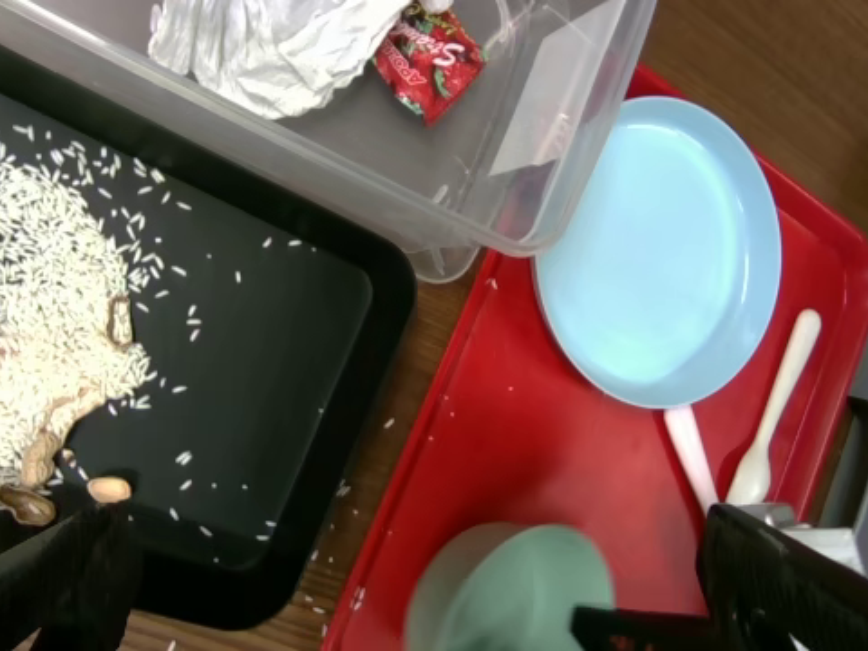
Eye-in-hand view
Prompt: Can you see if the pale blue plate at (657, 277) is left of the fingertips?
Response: no

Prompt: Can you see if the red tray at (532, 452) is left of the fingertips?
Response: no

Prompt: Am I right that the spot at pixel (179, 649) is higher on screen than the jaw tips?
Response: No.

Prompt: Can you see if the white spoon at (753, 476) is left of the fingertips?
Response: no

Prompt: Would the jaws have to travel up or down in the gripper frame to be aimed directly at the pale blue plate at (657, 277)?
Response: Move down.

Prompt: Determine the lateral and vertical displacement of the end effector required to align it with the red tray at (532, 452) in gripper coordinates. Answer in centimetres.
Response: Move 6.6 cm right and 14.5 cm down.

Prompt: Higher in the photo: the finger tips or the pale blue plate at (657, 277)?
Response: In the photo, the pale blue plate at (657, 277) appears higher than the finger tips.

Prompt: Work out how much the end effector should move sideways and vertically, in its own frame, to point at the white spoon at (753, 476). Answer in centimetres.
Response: Shift 22.6 cm right and 19.2 cm down.

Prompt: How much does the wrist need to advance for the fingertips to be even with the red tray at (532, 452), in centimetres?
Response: Still 20.6 cm.

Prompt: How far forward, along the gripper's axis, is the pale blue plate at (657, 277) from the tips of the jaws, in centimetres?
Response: Still 27.5 cm.

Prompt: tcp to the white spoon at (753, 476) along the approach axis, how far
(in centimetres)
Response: 24.0 cm forward.

